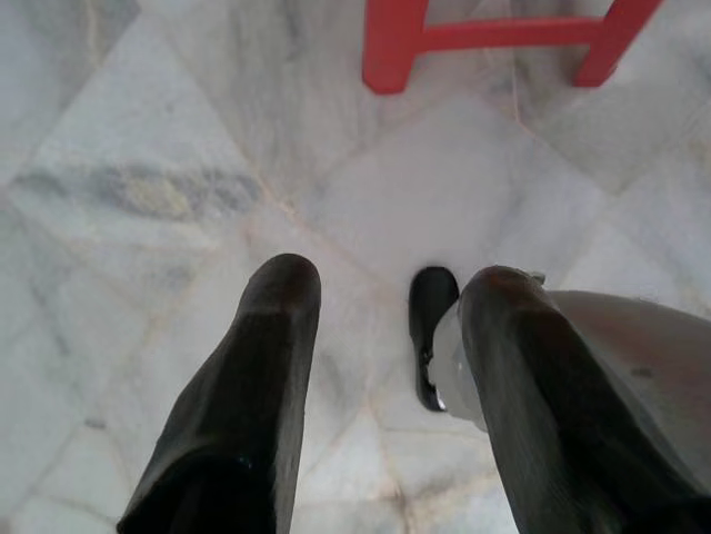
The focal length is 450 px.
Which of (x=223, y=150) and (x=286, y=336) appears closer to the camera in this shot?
(x=286, y=336)

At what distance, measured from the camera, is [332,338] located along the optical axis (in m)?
0.652

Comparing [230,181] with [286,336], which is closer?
[286,336]

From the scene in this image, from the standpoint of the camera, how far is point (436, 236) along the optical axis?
644 millimetres

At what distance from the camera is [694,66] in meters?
0.629

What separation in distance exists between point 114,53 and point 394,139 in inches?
17.83

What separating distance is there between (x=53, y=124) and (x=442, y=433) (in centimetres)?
75.2

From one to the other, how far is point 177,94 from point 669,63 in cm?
71.6

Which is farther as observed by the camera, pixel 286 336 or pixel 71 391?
pixel 71 391

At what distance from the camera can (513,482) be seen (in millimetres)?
75

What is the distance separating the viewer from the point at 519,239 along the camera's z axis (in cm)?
63.9

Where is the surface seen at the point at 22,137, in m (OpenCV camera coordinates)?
(-0.526, -0.206, 0.700)

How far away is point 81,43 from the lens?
69.3 cm

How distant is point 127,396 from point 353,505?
1.234ft

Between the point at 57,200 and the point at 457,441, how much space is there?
703 millimetres

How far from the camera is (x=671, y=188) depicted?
63.0 cm

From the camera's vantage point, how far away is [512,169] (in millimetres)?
640

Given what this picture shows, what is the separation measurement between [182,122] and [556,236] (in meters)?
0.573

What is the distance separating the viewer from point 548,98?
0.639 m

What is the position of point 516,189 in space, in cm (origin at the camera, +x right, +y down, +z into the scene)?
(22.4, -11.2, 64.0)

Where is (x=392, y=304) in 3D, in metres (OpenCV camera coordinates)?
(0.048, 0.051, 0.646)
